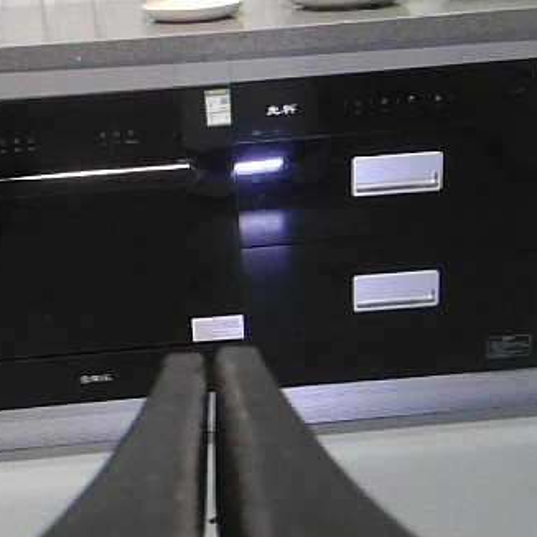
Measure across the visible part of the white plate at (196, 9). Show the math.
Real span ≈ 17.8 cm
Opposite edges: (142, 9), (239, 9)
Span in the image = 239 − 142 = 97 px
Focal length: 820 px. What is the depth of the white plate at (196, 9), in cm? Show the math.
Distance from the camera = focal length × real span / span in the image = 820 × 17.8 / 97 = 150.5 cm
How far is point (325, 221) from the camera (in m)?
1.52
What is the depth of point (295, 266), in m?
1.55
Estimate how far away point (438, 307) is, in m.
1.59
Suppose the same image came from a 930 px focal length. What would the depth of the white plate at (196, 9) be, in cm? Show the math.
Distance from the camera = focal length × real span / span in the image = 930 × 17.8 / 97 = 170.7 cm
